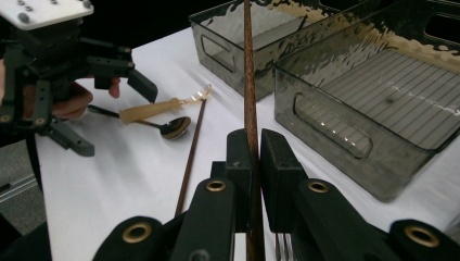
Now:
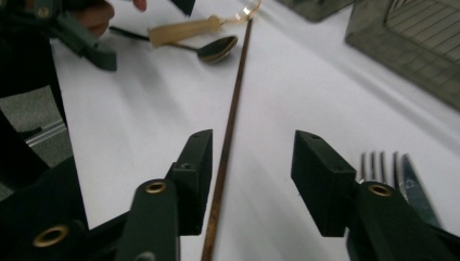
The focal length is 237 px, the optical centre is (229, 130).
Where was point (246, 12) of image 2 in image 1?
[200, 95]
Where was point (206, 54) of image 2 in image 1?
[166, 133]
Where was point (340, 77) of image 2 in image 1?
hidden
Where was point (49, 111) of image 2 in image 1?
[20, 165]
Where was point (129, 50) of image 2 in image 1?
[104, 126]
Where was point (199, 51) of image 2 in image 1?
[161, 128]
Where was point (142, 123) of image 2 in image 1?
[111, 193]
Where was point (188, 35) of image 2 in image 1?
[153, 113]
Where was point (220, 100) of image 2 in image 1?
[177, 171]
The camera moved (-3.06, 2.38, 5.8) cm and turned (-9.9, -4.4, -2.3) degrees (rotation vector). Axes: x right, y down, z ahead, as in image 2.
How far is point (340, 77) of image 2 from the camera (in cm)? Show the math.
In image 1: hidden, so can't triangulate
Depth by eye ~ 20.2 cm
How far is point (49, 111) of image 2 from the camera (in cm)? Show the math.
In image 1: (20, 165)
Lens distortion: small
With the camera's turn undone = (20, 165) rotated by (9.9, 4.4, 2.3) degrees = (51, 115)
Parallax in y = 115 - 111 = 4 px, too small to triangulate
Depth by eye ~ 120.2 cm
